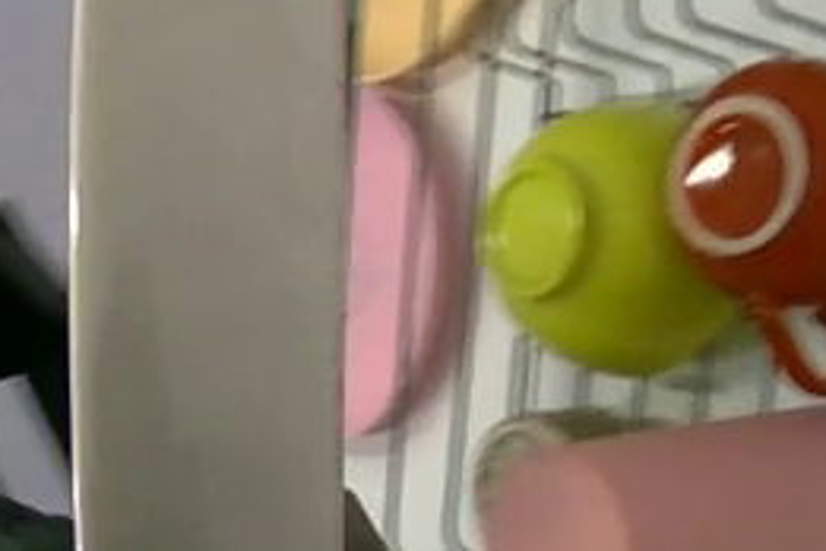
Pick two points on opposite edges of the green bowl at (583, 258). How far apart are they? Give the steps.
Real size ≈ 10.2 cm
Edge pixels: (567, 116), (633, 374)
Apparent size = √((633 − 567)² + (374 − 116)²) = 266 px
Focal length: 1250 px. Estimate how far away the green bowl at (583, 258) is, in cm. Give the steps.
Distance from the camera = focal length × real size ÷ apparent size = 1250 × 10.2 ÷ 266 = 47.9 cm
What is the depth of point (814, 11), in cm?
46.6
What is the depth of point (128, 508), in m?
0.076
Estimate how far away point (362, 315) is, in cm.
68.5
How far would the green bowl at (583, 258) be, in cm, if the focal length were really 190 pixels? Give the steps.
Distance from the camera = focal length × real size ÷ apparent size = 190 × 10.2 ÷ 266 = 7.3 cm
